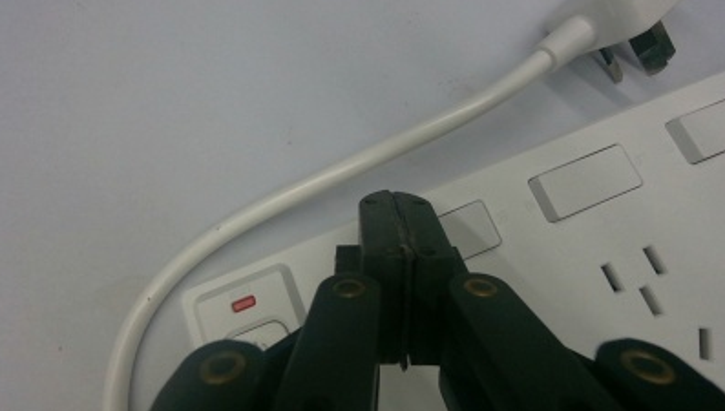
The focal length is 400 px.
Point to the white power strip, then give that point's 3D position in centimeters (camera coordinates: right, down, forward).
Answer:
(610, 249), at (6.8, 1.2, 10.9)

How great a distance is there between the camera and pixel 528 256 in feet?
0.361

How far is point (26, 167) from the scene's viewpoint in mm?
152

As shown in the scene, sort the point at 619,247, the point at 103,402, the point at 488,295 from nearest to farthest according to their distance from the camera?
the point at 488,295 → the point at 619,247 → the point at 103,402

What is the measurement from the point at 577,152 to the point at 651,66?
46 millimetres

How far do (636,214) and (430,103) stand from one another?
75 mm

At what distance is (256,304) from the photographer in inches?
4.36

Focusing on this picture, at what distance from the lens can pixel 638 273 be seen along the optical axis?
0.352ft

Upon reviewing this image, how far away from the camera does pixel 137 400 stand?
131mm

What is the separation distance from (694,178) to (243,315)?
0.433 ft

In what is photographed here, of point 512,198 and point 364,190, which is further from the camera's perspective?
point 364,190

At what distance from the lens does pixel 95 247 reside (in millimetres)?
144

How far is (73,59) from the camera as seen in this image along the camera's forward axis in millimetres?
161

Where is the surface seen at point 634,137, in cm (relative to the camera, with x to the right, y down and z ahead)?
(7.9, -2.0, 11.5)

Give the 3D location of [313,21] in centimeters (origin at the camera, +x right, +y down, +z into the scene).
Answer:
(-2.0, -7.4, 15.8)

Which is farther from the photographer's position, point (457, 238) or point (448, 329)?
point (457, 238)

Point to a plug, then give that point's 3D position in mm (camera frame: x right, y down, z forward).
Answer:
(625, 2), at (76, -59, 115)

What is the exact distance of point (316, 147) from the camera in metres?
0.147

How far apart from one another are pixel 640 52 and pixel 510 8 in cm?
4.9
